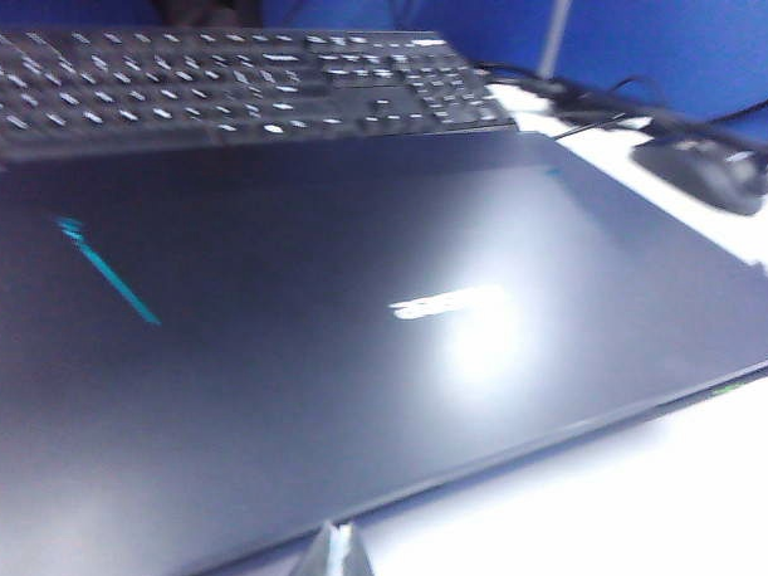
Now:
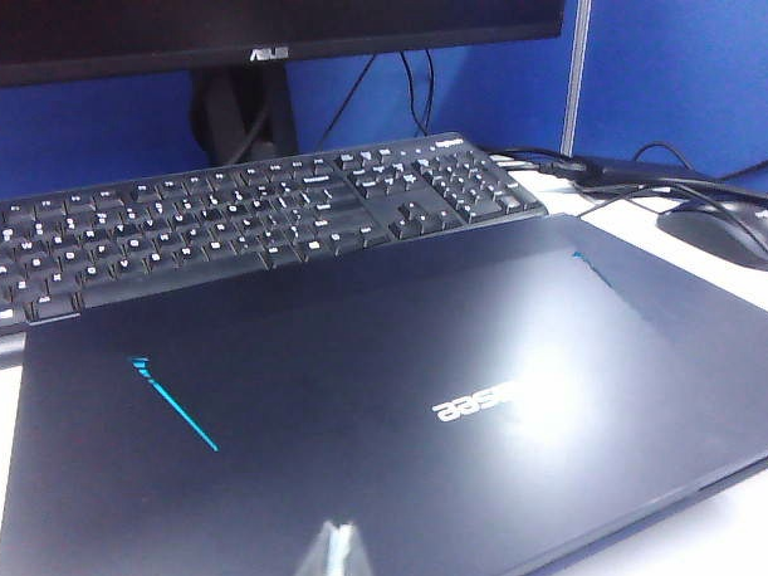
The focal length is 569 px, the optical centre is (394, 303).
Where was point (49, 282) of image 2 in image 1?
out of view
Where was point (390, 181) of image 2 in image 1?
[360, 73]
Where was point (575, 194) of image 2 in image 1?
[551, 117]
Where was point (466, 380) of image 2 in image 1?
[430, 281]
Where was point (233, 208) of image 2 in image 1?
[185, 75]
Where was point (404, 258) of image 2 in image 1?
[370, 154]
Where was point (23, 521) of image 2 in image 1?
out of view
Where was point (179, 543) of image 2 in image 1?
[104, 414]
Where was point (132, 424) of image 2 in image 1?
[58, 288]
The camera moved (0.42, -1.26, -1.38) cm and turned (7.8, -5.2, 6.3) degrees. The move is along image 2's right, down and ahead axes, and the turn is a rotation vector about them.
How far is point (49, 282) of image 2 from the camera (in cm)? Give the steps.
Match in image 1: out of view, so can't triangulate
Depth ≈ 34.7 cm
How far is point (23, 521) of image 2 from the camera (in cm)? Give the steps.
Match in image 1: out of view, so can't triangulate
Depth ≈ 19.2 cm
